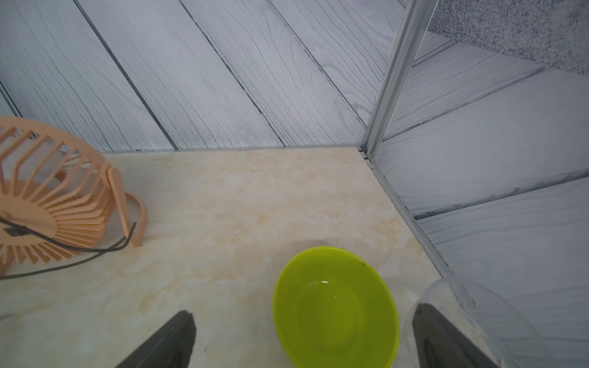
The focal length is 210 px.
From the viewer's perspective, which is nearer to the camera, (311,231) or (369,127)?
(311,231)

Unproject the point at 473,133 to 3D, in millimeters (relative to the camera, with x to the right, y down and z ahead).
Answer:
(252, -82, 287)

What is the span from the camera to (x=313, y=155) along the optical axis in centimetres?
42.5

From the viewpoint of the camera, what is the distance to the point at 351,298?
0.223 meters

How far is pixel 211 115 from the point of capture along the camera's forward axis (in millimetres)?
394

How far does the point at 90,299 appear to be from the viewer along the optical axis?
214 mm

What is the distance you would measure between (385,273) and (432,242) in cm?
14.2

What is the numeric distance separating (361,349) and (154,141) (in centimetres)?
46.1

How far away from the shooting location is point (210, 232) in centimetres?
27.9

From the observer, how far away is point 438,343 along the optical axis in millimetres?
76

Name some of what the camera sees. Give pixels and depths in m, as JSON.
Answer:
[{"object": "lime green bowl", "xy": [335, 305], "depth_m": 0.223}, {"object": "orange fan", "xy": [47, 204], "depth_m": 0.178}]

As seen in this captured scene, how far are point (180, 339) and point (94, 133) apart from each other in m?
0.458

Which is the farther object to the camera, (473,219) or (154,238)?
(473,219)

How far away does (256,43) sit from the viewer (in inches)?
13.18

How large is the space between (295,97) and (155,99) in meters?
0.247

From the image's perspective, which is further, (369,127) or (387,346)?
(369,127)

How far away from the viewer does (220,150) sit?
1.382ft

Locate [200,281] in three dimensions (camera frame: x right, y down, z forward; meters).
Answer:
(-0.104, 0.090, 0.235)
